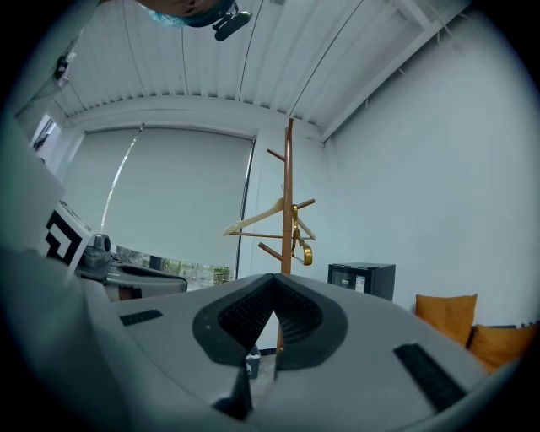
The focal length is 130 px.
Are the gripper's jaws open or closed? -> The jaws look closed at their tips, with a gap between them lower down.
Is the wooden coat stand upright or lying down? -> The wooden coat stand is upright.
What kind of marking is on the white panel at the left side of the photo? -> It has a bold black, blocky square pattern, like a printed marker.
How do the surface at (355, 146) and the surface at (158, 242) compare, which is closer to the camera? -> surface at (158, 242)
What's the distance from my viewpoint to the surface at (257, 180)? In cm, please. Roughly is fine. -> 132
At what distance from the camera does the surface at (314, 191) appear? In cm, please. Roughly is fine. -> 152
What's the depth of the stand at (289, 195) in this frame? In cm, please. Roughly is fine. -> 46
